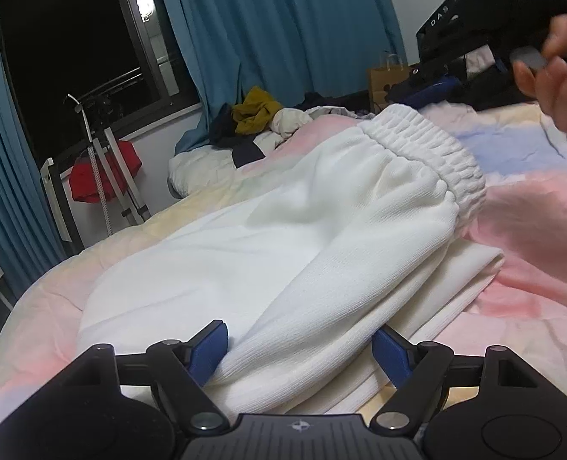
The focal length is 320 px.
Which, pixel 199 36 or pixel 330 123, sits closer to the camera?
pixel 330 123

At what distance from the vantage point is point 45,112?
1471 mm

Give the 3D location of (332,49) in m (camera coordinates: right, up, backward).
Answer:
(0.275, 1.071, -1.661)

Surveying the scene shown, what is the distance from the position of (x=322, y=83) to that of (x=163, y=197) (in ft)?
3.636

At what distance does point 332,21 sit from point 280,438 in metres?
2.031

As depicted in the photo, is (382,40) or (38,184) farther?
(382,40)

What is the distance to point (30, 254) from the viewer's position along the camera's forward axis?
1.408 metres

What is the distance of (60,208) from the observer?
3.508 ft

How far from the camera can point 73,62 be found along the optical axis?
1446 mm

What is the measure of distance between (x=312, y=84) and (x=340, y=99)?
191mm

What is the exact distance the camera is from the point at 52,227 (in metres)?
1.438

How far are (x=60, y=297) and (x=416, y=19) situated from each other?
2.153m

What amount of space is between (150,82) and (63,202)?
966mm

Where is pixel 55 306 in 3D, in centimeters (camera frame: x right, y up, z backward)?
(-37.8, -11.7, -41.7)

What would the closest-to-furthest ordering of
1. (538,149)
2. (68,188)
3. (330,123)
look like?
(538,149) < (330,123) < (68,188)

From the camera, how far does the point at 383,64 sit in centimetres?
176.5

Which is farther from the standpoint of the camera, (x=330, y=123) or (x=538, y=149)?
(x=330, y=123)

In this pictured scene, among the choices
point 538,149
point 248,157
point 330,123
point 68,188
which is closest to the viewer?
point 538,149

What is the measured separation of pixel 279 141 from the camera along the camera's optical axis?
1.248 m

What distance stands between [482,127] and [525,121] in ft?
0.363

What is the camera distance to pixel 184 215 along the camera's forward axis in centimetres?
58.4

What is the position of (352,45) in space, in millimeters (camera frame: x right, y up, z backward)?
(402, 1130, -1681)

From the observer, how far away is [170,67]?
1.686 m
